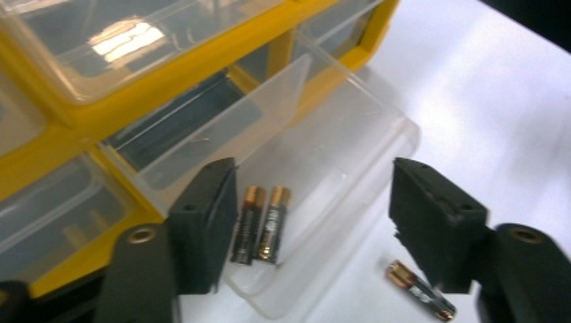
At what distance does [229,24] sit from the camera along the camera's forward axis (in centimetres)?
13.6

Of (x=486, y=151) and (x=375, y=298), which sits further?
(x=486, y=151)

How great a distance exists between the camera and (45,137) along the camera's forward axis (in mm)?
100

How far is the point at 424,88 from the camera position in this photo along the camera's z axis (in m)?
0.31

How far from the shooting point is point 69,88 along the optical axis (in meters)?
0.10

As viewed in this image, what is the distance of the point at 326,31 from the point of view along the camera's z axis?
18.2 centimetres

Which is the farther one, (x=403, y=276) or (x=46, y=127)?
(x=403, y=276)

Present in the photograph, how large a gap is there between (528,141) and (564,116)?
71 mm

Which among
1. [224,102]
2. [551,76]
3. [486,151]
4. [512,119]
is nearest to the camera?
[224,102]

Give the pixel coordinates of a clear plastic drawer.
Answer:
[376, 127]

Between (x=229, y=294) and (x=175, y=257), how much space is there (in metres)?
0.14

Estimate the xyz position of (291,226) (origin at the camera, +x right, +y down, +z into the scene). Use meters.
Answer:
(0.004, 0.049, 0.222)

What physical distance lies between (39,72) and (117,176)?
64 millimetres

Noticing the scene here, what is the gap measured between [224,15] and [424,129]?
0.747 feet

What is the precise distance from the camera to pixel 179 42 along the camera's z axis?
0.406 ft

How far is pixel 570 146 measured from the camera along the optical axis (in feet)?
1.00

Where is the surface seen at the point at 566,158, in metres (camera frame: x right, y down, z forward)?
(0.287, -0.004, 0.297)

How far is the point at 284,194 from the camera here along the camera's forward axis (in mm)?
193
